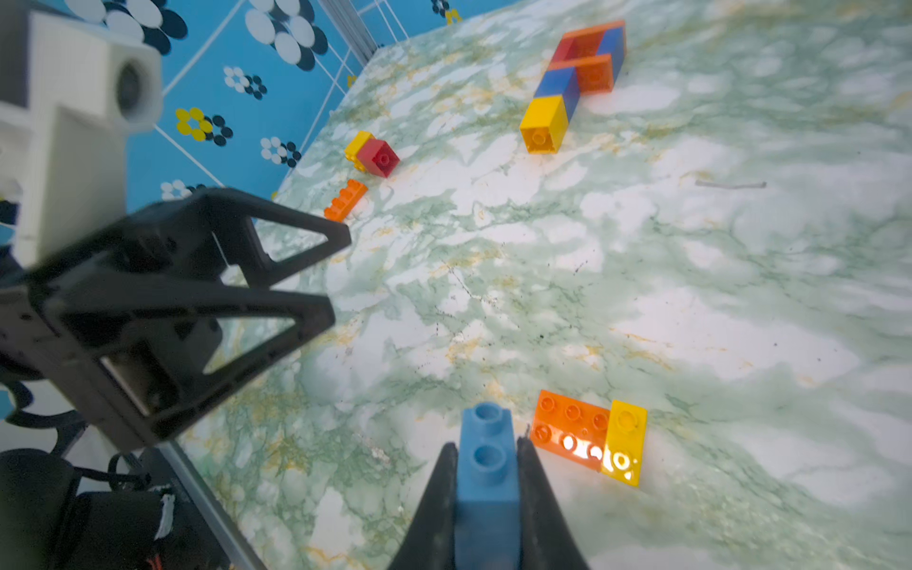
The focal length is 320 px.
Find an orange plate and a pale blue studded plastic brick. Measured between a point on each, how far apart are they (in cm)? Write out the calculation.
Orange plate: at (571, 422), depth ~ 19.3 cm
Pale blue studded plastic brick: at (486, 535), depth ~ 6.6 cm
Offset in the image plane ~ 6.5 cm
Depth offset = 19.3 - 6.6 = 12.7 cm
Straight-line distance = sqrt(offset in the image plane**2 + depth offset**2) = sqrt(6.5**2 + 12.7**2) = 14.3 cm
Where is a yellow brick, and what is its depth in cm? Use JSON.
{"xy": [543, 127], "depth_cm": 29.7}
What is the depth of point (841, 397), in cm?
15.8
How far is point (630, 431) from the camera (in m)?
0.146
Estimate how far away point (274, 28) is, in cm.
57.7
